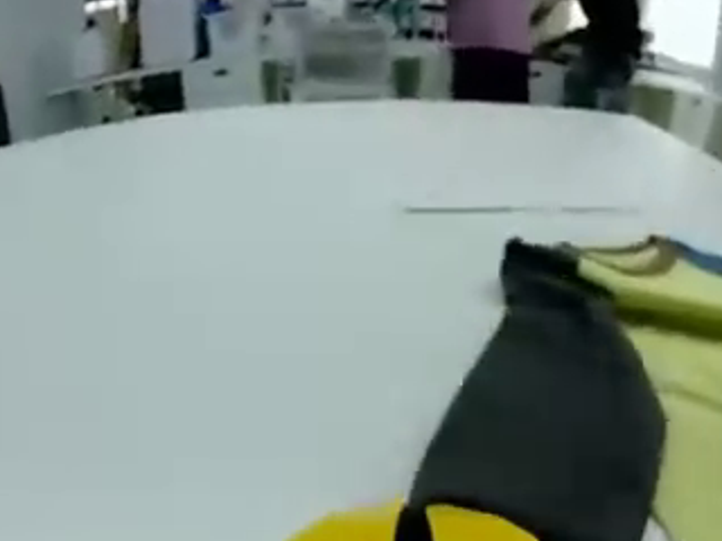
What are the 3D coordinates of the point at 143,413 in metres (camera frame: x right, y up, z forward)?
(-0.131, -0.082, 0.255)

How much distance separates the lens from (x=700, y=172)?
2.274ft

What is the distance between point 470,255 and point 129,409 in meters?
0.299

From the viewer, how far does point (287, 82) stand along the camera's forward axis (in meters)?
2.276

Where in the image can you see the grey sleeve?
[560, 427]

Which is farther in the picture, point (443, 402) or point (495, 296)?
point (495, 296)

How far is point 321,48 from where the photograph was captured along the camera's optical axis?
7.001 ft

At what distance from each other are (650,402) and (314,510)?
0.186 m

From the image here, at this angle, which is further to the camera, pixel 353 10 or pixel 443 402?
pixel 353 10

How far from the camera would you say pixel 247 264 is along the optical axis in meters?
0.402

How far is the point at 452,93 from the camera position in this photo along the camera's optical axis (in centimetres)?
218.7

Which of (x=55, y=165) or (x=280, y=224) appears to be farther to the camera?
(x=55, y=165)

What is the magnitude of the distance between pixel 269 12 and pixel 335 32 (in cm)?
35.4

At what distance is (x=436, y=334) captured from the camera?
31.9 cm

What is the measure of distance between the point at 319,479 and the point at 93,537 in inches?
4.82

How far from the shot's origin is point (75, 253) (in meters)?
0.430

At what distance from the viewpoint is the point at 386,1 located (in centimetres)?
525.7

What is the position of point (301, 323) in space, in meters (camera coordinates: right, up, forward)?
(-0.042, -0.036, 0.330)
